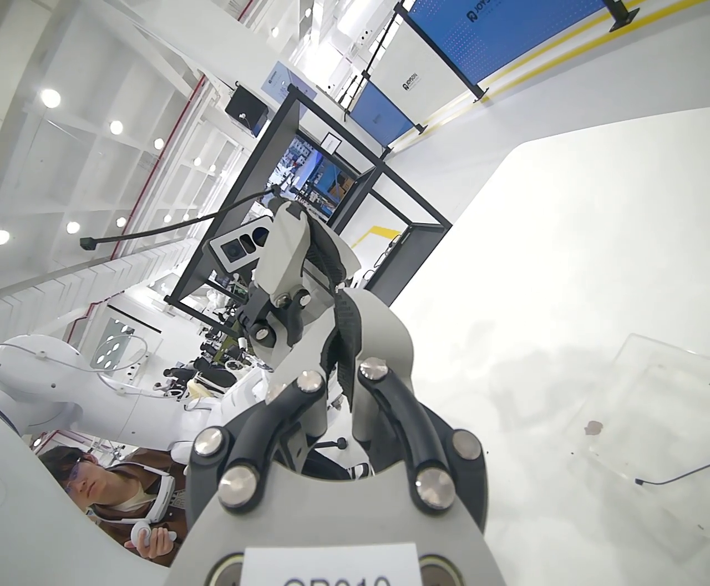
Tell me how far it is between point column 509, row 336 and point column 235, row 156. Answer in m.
5.46 metres.
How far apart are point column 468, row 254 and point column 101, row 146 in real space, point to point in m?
4.12 metres.
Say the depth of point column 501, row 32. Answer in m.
1.92 metres.
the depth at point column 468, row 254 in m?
0.47 metres.
